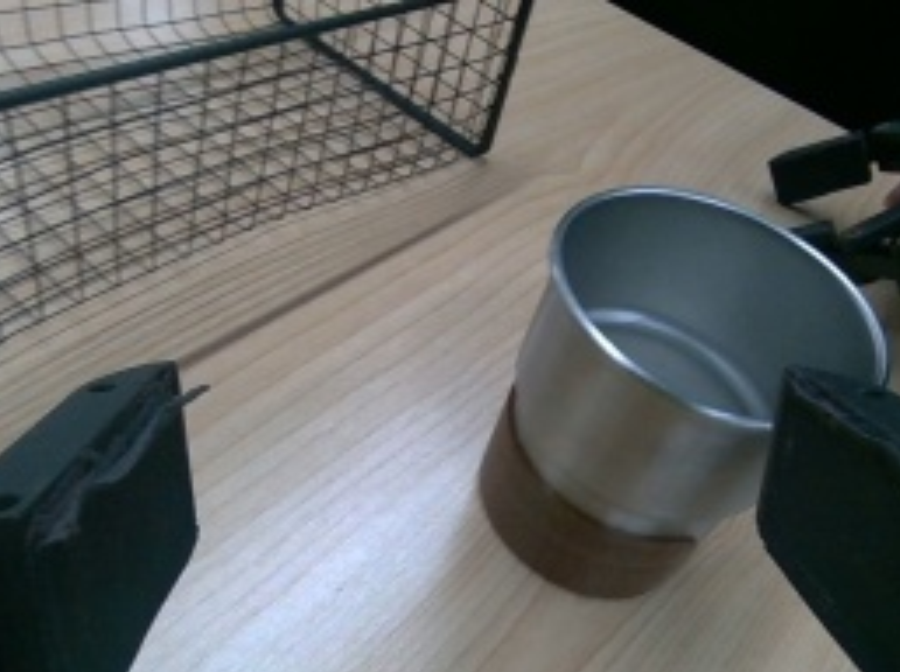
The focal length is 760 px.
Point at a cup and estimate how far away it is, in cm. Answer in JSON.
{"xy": [667, 397], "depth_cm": 14.5}
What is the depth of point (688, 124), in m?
0.40
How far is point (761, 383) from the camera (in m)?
0.21
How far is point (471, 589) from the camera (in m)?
0.20
